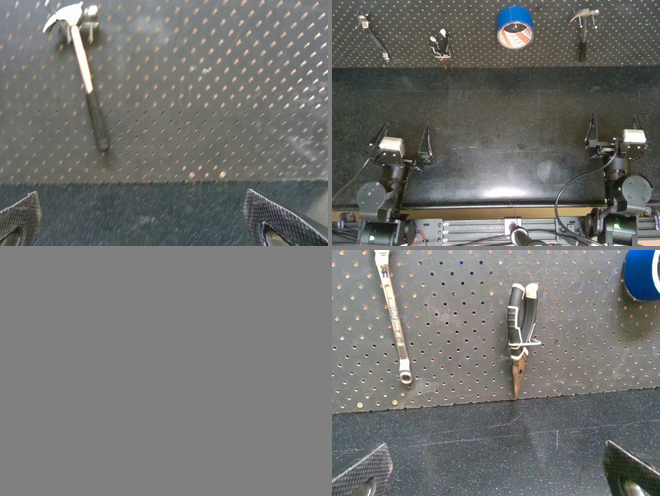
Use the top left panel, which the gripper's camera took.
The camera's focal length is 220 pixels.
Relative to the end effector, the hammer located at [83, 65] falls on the left.
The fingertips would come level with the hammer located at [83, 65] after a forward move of 0.220 m.
